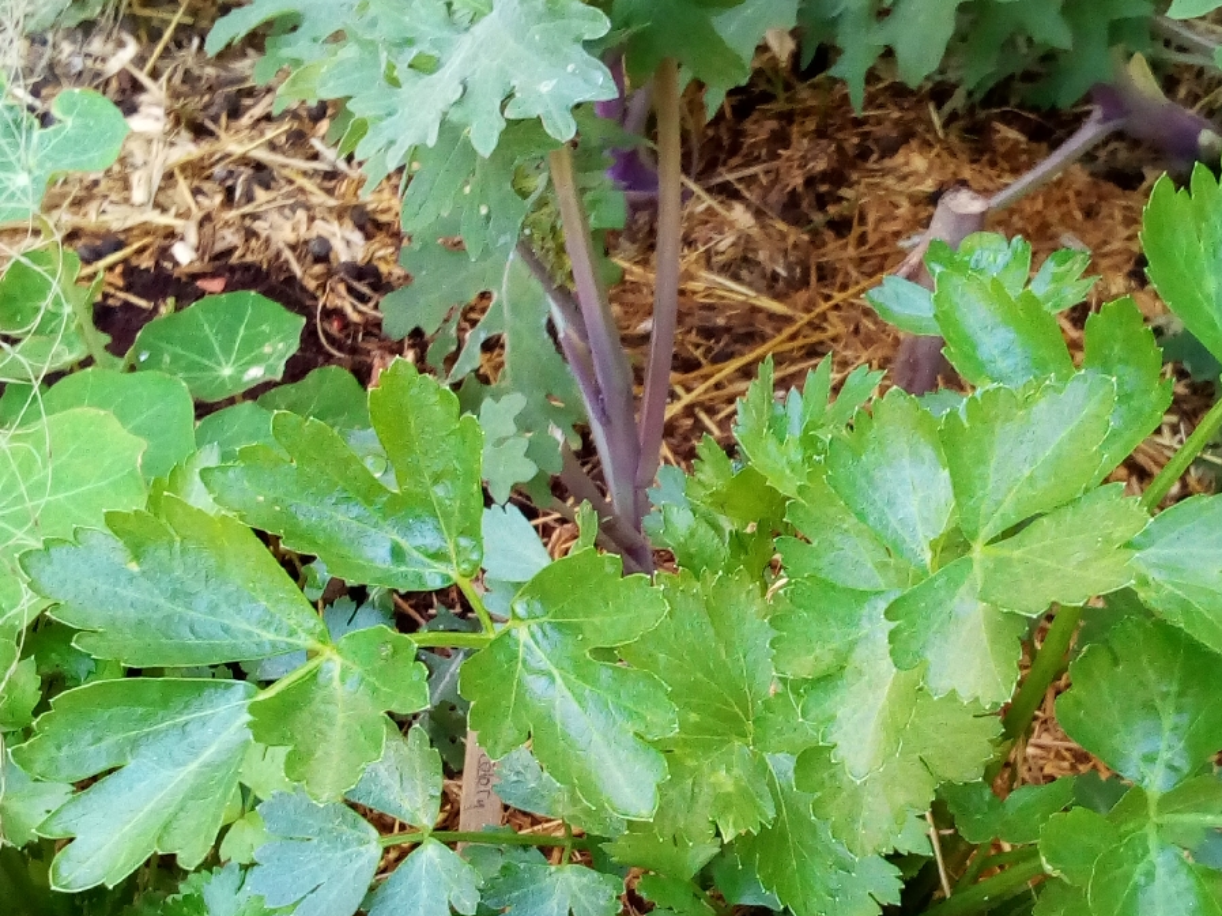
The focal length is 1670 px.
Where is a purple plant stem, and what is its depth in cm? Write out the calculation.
Position in the image: (662, 272)
Edges: (647, 487), (674, 63)
Size in the image = sqrt((674 - 647)**2 + (487 - 63)**2) = 425 px
Physical size ~ 15.6 cm
Depth = focal length * physical size / size in the image = 1670 * 15.6 / 425 = 61.3 cm
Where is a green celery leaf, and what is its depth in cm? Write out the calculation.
Position in the image: (173, 590)
Edges: (23, 561), (324, 625)
Size in the image = sqrt((324 - 23)**2 + (625 - 561)**2) = 308 px
Physical size ~ 7.0 cm
Depth = focal length * physical size / size in the image = 1670 * 7.0 / 308 = 38.0 cm
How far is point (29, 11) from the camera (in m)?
0.844
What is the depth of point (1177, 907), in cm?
38.6
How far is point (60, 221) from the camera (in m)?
0.788
